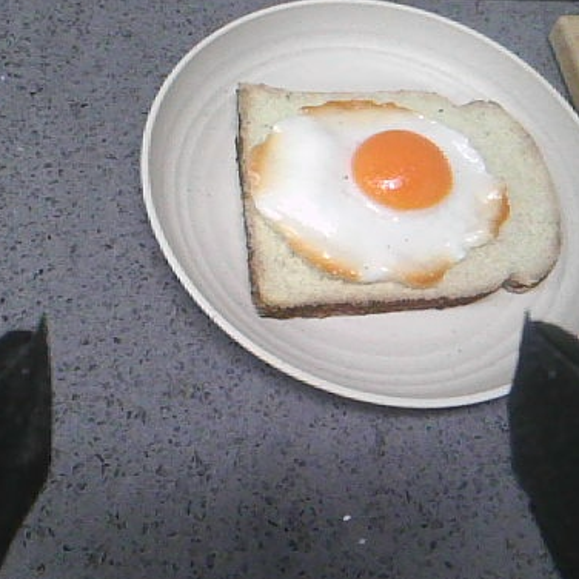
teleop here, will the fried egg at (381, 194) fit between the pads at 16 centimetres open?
yes
